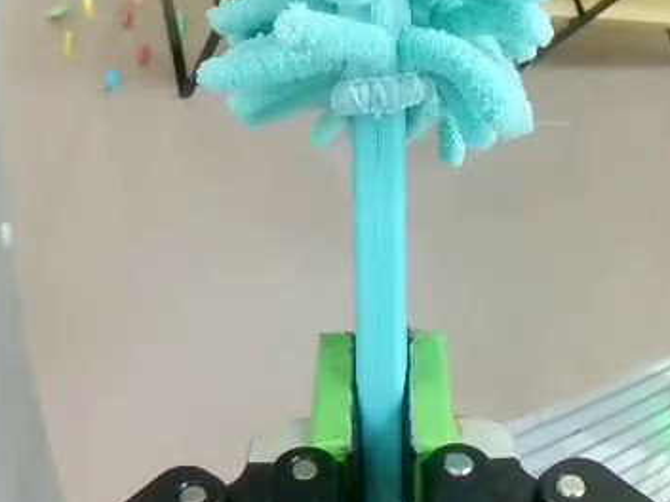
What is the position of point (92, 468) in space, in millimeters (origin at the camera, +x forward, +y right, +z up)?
(554, -210, -189)

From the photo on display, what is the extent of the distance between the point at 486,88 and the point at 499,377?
0.65 m

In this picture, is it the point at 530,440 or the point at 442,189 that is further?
the point at 530,440

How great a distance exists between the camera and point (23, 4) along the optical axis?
61.7cm

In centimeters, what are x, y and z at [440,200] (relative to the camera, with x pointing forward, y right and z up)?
(75.7, 11.6, 5.5)

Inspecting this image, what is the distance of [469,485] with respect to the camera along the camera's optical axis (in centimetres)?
10.7

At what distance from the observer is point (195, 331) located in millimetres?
619

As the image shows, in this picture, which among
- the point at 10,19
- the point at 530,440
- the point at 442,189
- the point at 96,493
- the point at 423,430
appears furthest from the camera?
the point at 530,440

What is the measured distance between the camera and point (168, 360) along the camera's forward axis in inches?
23.78

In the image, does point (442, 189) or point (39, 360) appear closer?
point (39, 360)

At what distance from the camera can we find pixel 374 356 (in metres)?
0.14

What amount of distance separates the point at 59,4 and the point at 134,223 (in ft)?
0.79

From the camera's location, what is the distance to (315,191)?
698 mm

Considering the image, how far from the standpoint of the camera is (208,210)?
65.0 centimetres

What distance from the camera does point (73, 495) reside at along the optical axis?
1.782 feet

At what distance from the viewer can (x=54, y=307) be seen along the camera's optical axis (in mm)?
573

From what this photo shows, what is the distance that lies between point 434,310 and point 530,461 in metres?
0.32

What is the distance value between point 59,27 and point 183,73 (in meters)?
0.14

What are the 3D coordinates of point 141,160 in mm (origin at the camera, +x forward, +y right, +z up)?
(634, -183, 84)

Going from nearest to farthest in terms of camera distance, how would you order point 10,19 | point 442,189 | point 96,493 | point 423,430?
1. point 423,430
2. point 96,493
3. point 10,19
4. point 442,189

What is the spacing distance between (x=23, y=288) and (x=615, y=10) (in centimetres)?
68.7

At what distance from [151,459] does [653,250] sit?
69.3cm

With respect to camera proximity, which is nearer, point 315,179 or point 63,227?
point 63,227
